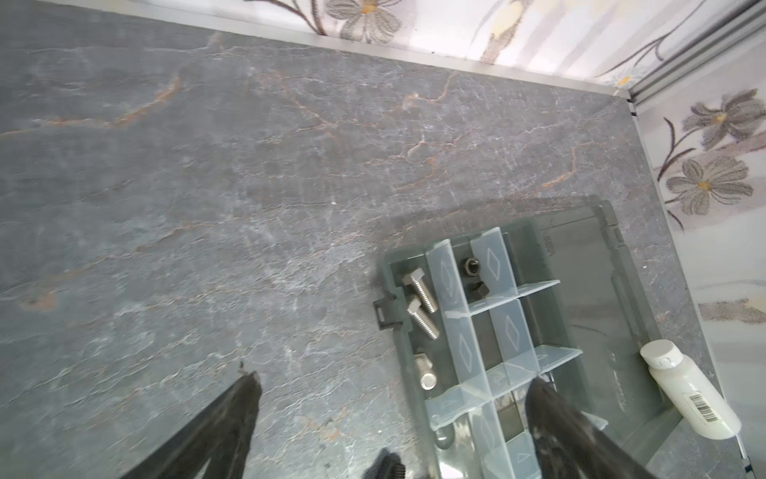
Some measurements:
How far into the scene is the screw at (413, 278), counting from the camera in centimeters? Format: JSON

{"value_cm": 27.7}

left or right to line up w/ the screw at (413, 278)? Format: JSON

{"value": "right"}

